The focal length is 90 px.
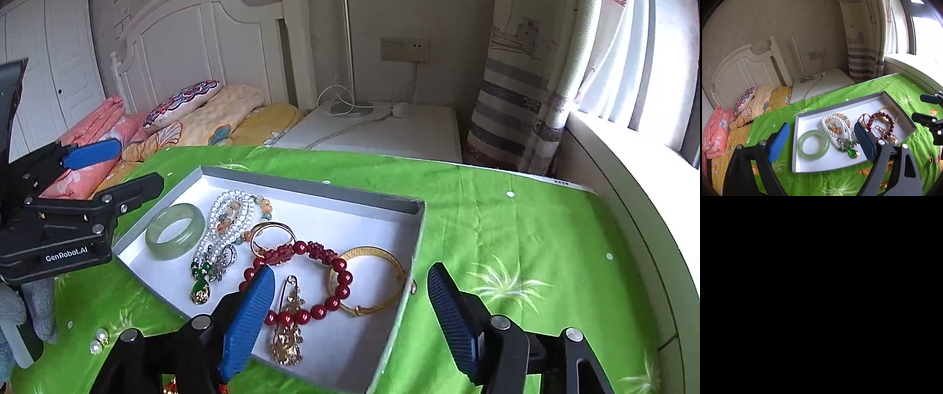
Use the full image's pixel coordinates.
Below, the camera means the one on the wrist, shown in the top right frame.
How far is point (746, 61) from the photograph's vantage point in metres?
0.702

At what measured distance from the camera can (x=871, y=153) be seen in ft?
0.197

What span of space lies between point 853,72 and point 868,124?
24.70 inches

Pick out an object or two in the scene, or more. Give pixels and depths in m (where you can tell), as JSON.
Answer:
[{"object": "red bead bracelet", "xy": [881, 125]}, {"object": "jade bangle", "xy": [813, 144]}, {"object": "white nightstand", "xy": [822, 84], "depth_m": 0.751}, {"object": "shallow white tray", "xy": [816, 167], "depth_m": 0.160}, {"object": "gold bangle", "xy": [889, 114]}, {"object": "gold ring", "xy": [863, 120]}]

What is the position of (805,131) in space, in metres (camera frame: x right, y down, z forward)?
(-0.047, 0.089, 0.247)

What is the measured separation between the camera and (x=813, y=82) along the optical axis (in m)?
0.825

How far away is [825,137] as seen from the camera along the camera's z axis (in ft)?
0.655

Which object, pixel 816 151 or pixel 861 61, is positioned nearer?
pixel 816 151

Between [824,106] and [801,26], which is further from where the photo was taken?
[801,26]

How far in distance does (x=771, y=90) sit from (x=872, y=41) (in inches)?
40.44

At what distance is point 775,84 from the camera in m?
0.932

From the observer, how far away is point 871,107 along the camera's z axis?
9.95 inches

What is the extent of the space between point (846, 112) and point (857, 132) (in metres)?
0.169

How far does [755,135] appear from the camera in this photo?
268mm

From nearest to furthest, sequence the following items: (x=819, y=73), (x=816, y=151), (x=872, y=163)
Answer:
(x=872, y=163) → (x=816, y=151) → (x=819, y=73)

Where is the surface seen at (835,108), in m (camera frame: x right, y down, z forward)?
(0.040, 0.028, 0.270)

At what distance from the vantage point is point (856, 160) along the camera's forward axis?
153 mm

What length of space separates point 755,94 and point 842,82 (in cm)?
83.2
